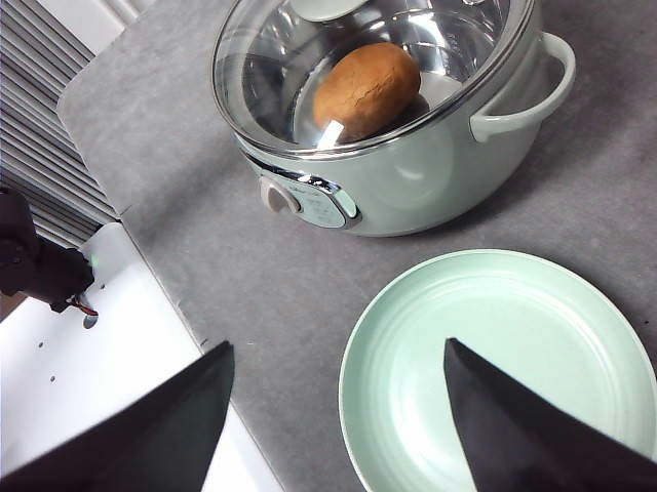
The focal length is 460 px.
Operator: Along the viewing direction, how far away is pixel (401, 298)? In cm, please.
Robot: approx. 36.3 centimetres
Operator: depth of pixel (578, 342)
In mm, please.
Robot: approx. 312 millimetres
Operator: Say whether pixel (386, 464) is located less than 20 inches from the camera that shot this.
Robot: yes
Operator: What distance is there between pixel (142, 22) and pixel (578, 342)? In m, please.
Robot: approx. 0.757 metres
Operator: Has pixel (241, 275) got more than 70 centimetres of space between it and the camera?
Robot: no
